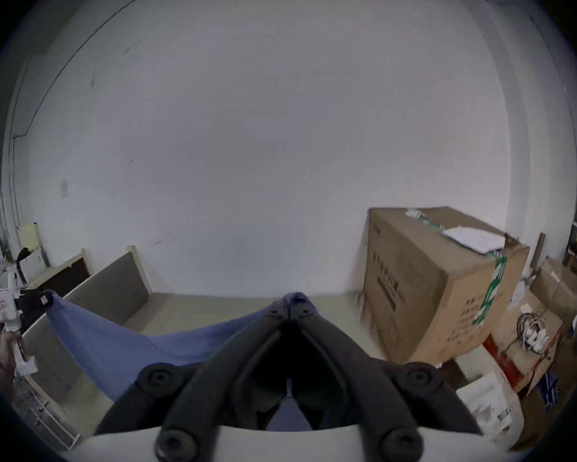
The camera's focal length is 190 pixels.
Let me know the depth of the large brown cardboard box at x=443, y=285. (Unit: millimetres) 356 mm
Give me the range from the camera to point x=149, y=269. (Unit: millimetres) 1105 mm
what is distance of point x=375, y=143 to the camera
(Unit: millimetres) 788 mm
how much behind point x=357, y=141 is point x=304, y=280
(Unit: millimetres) 270 mm
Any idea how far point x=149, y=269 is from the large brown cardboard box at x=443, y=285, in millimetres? 1597 mm
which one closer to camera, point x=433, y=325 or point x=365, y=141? point x=433, y=325
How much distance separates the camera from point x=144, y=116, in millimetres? 758 mm
